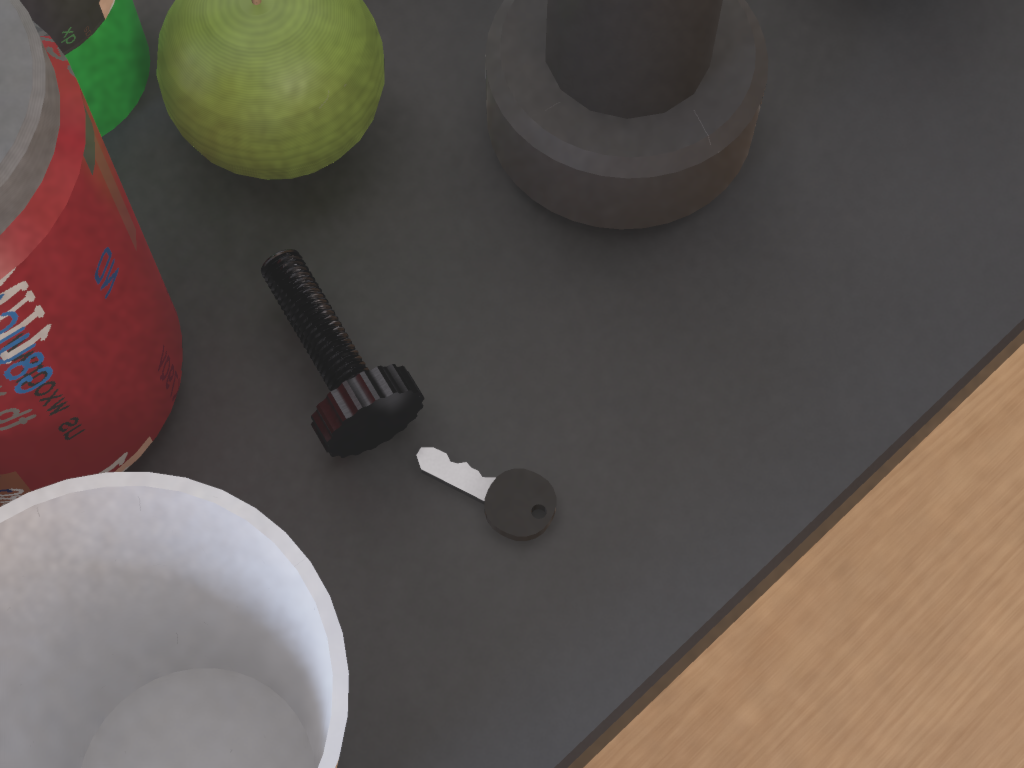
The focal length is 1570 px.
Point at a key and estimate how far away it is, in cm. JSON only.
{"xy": [497, 494], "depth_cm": 40.7}
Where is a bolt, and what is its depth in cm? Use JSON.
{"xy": [355, 390], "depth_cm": 39.2}
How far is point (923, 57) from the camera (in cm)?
46.8
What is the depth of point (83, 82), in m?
0.433
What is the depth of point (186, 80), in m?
0.409
